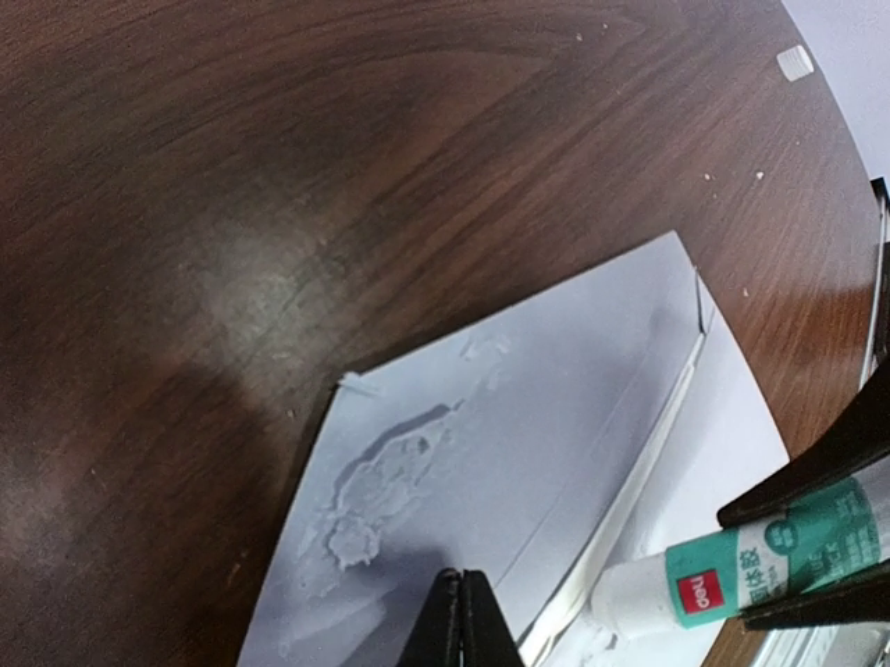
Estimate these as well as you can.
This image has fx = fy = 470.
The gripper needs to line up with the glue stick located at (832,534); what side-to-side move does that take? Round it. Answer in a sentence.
I need to move sideways to line up with the glue stick located at (832,534), and the move is 8 centimeters right.
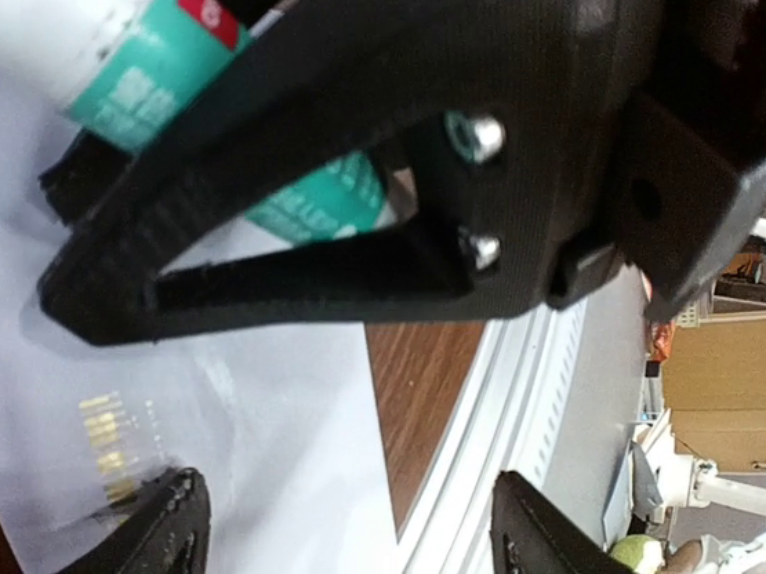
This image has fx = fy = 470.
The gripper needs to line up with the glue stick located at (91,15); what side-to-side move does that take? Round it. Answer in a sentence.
I need to move sideways to line up with the glue stick located at (91,15), and the move is 3 centimeters left.
